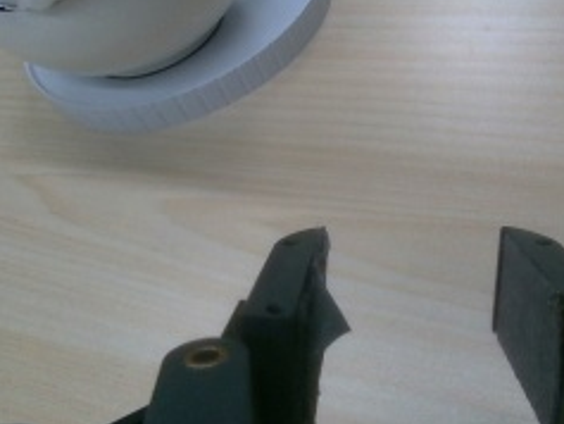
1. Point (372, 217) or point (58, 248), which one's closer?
Point (372, 217).
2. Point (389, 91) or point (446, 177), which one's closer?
Point (446, 177).
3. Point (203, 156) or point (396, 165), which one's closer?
Point (396, 165).
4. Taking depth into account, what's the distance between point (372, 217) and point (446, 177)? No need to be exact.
3 centimeters.
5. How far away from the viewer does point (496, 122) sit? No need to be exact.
19 centimeters.
